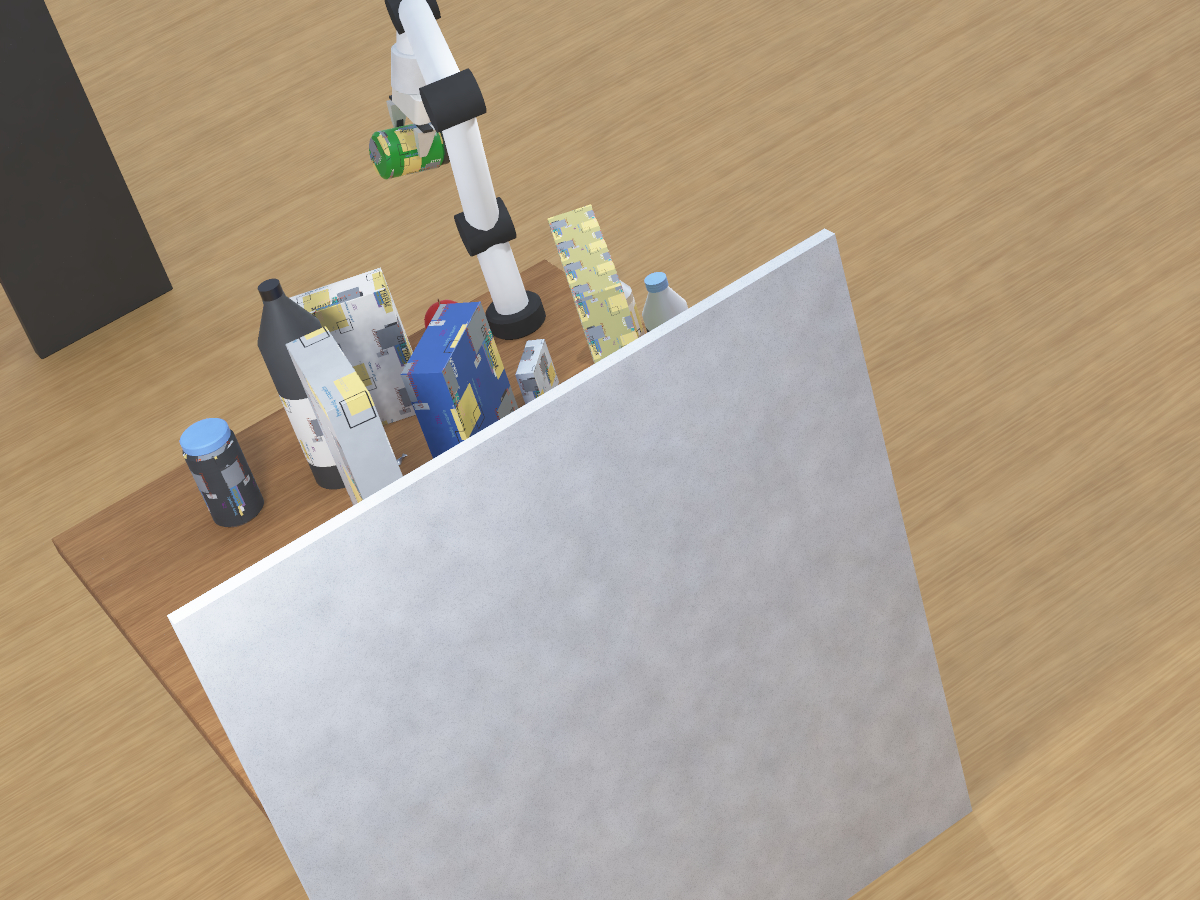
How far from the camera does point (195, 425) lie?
3.009 metres

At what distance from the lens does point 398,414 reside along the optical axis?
10.313 feet

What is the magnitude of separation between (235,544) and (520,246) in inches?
71.08

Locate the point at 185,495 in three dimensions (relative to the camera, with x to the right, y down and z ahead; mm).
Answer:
(-586, 64, 3141)

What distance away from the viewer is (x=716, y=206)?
4615mm

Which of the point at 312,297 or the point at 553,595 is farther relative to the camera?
the point at 312,297

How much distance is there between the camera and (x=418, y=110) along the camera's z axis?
355.5 cm

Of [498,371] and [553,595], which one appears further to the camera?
[498,371]

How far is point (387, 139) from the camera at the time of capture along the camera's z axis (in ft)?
11.798

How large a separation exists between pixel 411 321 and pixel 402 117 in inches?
37.70

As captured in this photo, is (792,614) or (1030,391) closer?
(792,614)

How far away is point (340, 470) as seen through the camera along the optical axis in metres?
2.893

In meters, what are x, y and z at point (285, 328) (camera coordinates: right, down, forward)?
(-0.412, -0.159, 2.915)

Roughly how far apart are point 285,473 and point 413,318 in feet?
4.895

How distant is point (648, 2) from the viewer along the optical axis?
5493mm

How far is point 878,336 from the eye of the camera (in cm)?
408.5

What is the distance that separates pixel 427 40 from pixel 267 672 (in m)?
1.152
